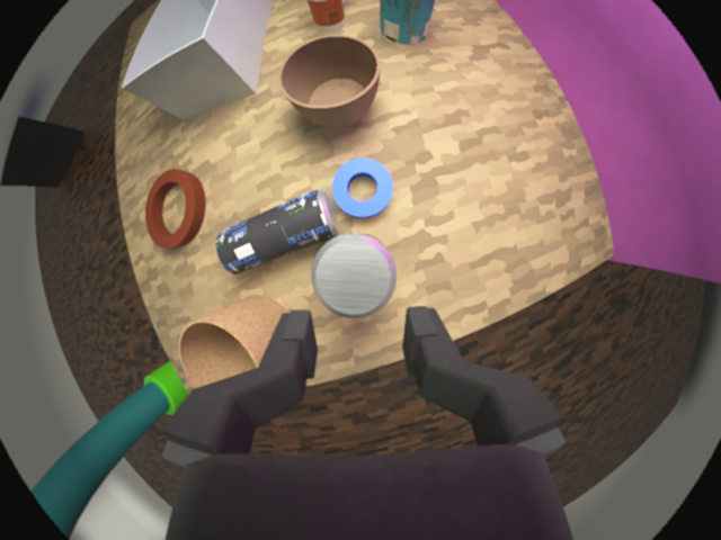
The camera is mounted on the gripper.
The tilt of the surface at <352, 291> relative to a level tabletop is 0°.
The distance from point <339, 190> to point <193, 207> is 19.1 centimetres.
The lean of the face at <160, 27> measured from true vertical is 0°.
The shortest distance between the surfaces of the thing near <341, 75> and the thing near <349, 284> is 11.8 centimetres.
